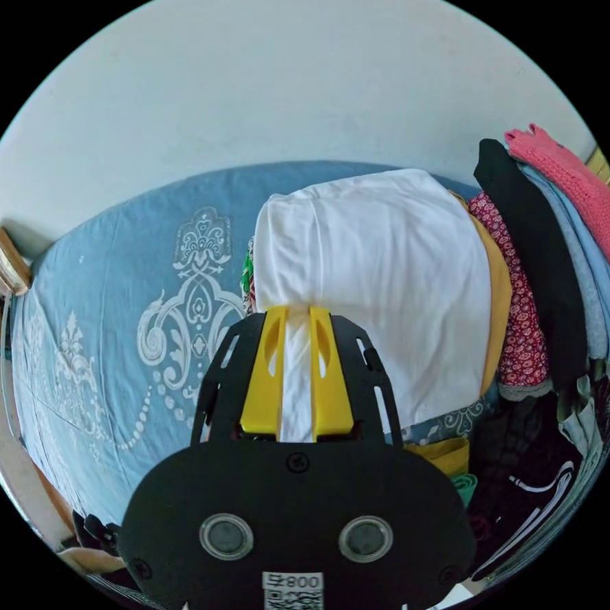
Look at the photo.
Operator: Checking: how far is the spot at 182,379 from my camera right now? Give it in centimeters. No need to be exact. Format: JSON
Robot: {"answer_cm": 23}
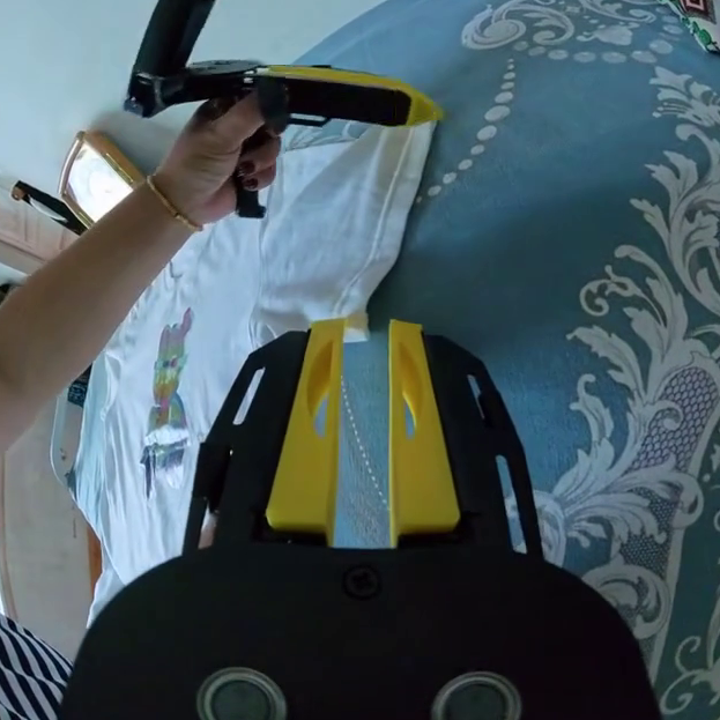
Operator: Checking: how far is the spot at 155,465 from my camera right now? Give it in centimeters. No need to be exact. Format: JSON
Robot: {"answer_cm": 38}
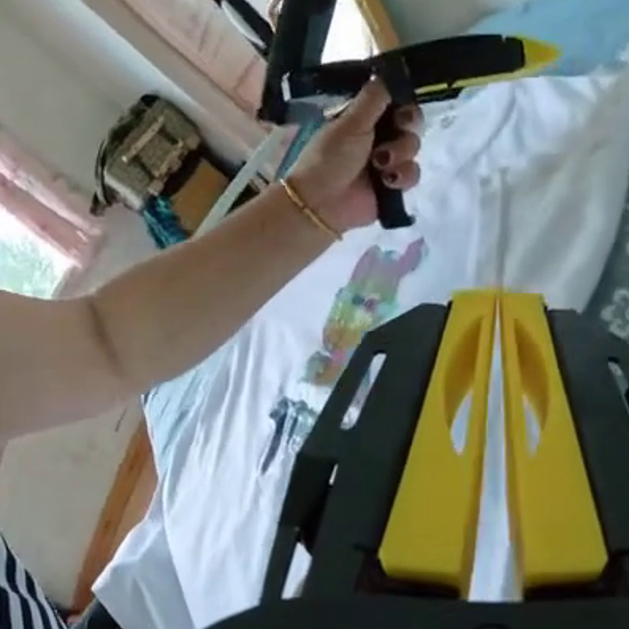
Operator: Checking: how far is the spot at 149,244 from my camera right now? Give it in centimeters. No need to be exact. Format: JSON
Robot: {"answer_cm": 315}
